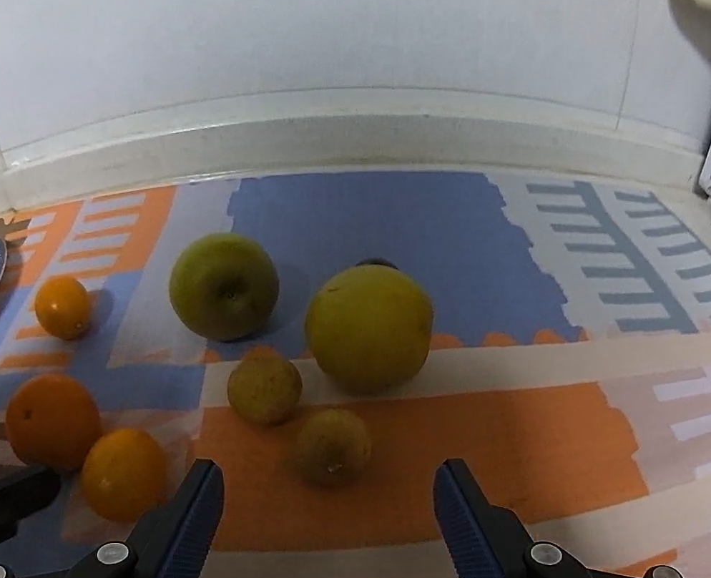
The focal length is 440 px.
[request] What distance is the small yellow fruit seen at (333, 447) from the camera at in mm? Leave out the unit.
[reply] 134
[request] Camera-to-surface at (483, 207) range in mm? Leave out the unit.
[reply] 296
[request] Of the surface at (684, 430) and the surface at (440, 228), which one is farther from the camera?
[reply] surface at (440, 228)
[request] Please tell me the depth of the surface at (93, 560) as seen from the camera. Use mm. Leave out the unit.
[reply] 60
[request] depth of the surface at (634, 136)
Use mm. Leave out the unit.
[reply] 349
[request] 600 millimeters: is the surface at (327, 66) farther than that from the camera?
[reply] Nope.
[request] If I'm looking through this camera, how far away is the surface at (61, 475) in mm? Leave out the unit.
[reply] 138
[request] What's the 3D distance the small yellow fruit seen at (333, 447) to the surface at (440, 228) in mm? Leave out the unit.
[reply] 177
